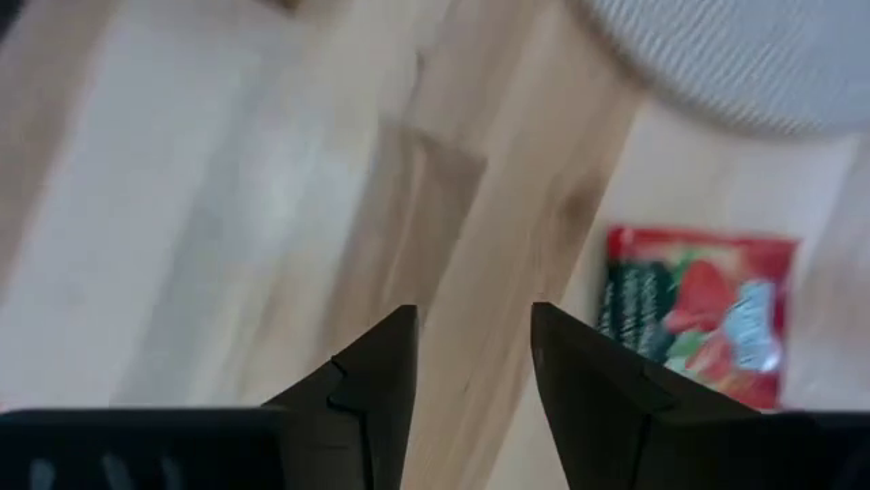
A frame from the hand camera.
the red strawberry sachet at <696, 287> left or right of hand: right
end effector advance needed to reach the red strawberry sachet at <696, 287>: 2.1 inches
